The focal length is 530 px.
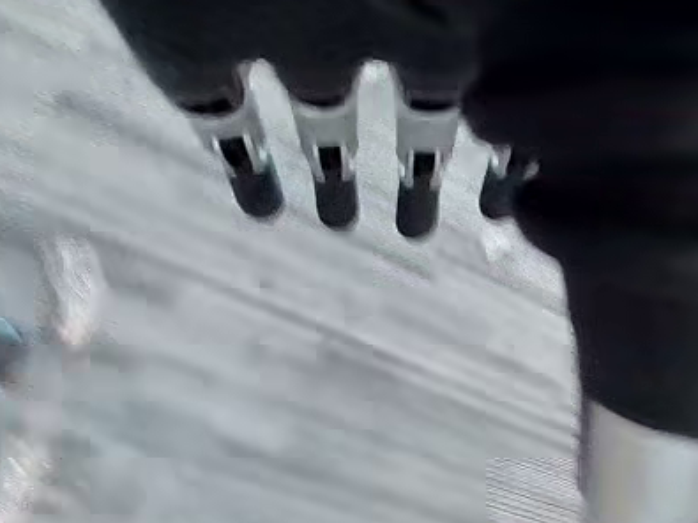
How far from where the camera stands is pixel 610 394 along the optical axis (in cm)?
7.4

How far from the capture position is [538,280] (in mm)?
690

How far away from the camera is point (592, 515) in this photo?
8.8 cm

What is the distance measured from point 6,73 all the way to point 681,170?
0.652 meters

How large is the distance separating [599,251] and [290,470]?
1.759ft

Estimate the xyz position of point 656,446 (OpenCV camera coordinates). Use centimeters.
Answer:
(4.5, 2.7, 7.3)

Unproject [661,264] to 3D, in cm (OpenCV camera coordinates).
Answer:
(3.6, 0.0, 6.0)

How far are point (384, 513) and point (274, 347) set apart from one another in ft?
0.723

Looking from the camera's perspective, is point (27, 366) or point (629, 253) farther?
point (27, 366)

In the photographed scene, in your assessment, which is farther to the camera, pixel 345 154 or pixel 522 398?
pixel 522 398

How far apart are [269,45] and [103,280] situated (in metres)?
0.516

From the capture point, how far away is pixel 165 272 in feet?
1.826

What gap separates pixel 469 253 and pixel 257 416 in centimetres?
32.3

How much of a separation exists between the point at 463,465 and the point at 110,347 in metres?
0.404

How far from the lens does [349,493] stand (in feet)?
1.822

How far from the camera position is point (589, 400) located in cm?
7.9

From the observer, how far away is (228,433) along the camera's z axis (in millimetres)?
535

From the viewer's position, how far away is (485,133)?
68mm

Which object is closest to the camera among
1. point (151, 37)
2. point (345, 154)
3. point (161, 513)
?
point (151, 37)

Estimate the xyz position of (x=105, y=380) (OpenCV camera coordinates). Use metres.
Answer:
(-0.230, 0.115, 0.516)

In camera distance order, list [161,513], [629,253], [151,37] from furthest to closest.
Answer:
[161,513], [151,37], [629,253]

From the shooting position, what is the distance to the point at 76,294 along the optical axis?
53.1cm

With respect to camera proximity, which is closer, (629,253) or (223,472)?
(629,253)
